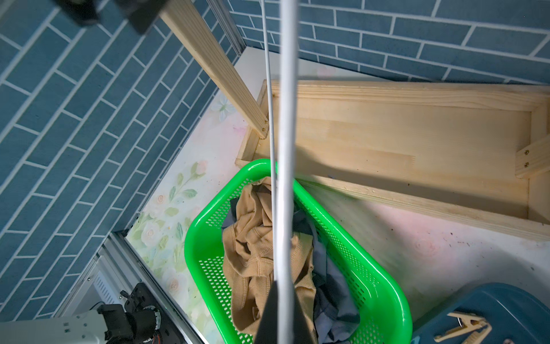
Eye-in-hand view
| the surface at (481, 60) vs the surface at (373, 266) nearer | the surface at (373, 266) |
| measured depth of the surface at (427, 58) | 401 mm |
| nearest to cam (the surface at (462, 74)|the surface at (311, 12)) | the surface at (462, 74) |
